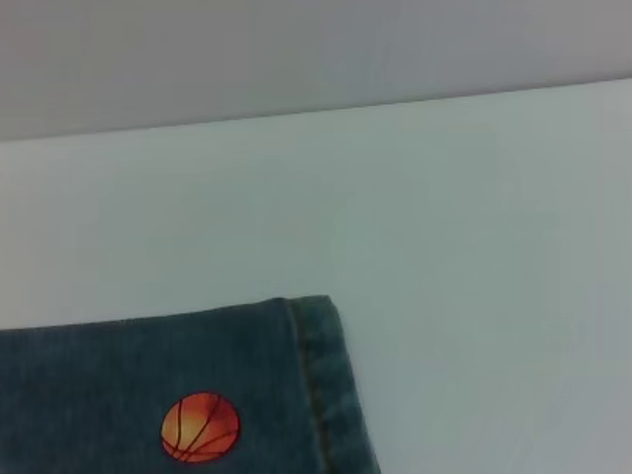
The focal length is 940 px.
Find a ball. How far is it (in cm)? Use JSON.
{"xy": [202, 426], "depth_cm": 33.4}
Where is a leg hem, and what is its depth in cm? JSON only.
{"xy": [323, 399], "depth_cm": 33.8}
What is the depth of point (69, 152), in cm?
43.3
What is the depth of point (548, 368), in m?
0.344
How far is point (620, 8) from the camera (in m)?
0.409
